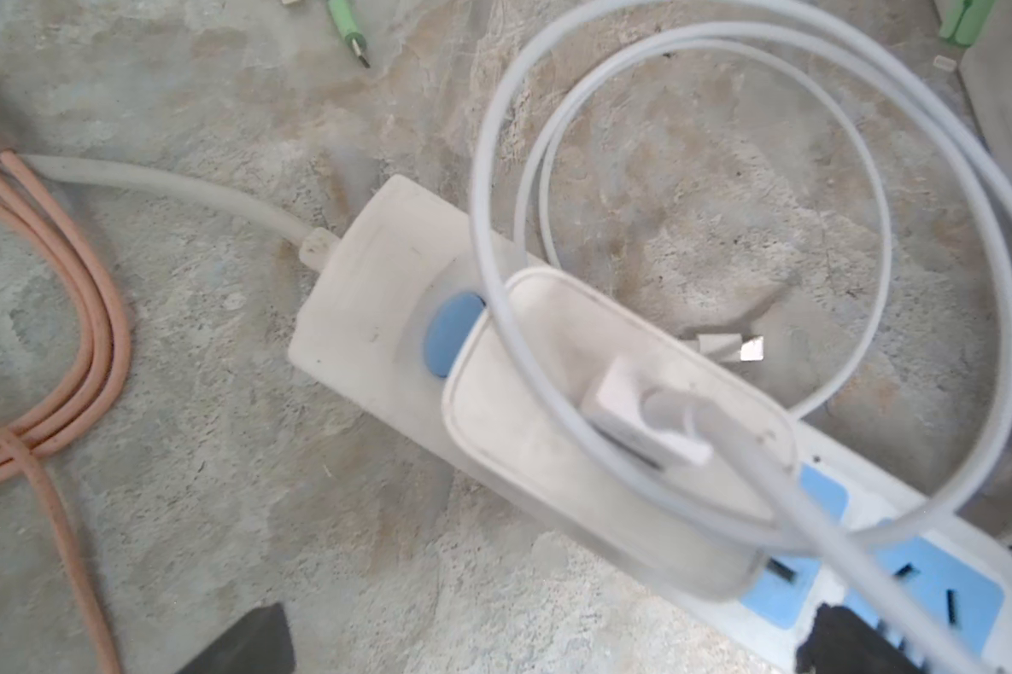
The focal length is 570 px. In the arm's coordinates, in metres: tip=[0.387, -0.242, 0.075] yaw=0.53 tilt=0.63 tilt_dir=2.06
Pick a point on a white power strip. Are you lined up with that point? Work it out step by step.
White power strip: pixel (386, 329)
Going straight down, the gripper lands at: (538, 542)
Offset right in the image ≈ -0.036 m
Offset up in the image ≈ 0.053 m
Image right, in the arm's axes = (cos(yaw), sin(yaw)) = (cos(0.53), sin(0.53)) = (0.863, 0.506)
Image up, in the arm's axes = (-sin(yaw), cos(yaw)) = (-0.506, 0.863)
Move = offset right × image right + offset up × image up = -0.036 × (0.863, 0.506) + 0.053 × (-0.506, 0.863) = (-0.058, 0.028) m
Goal = tip + move = (0.387, -0.242) + (-0.058, 0.028) = (0.329, -0.214) m
Length of the move = √((-0.058)² + 0.028²) = 0.064 m
Lined up (within 0.02 m)? 0.064 ≥ 0.02, so no
